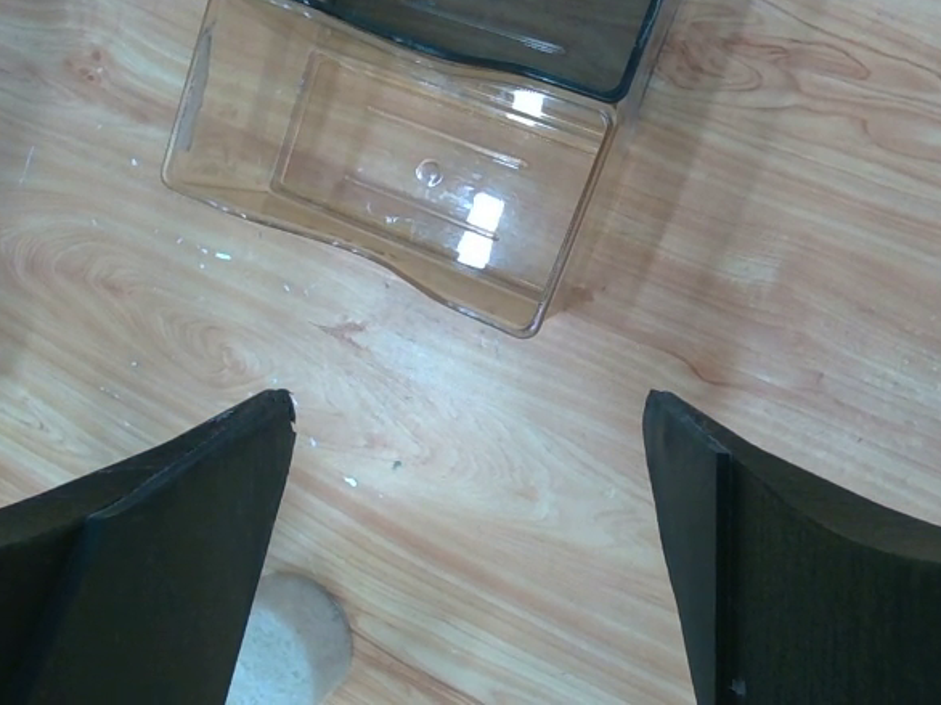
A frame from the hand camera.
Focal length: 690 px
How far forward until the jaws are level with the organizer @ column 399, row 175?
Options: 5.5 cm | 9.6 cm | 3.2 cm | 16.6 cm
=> 16.6 cm
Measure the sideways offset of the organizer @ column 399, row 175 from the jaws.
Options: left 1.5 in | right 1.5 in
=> left 1.5 in
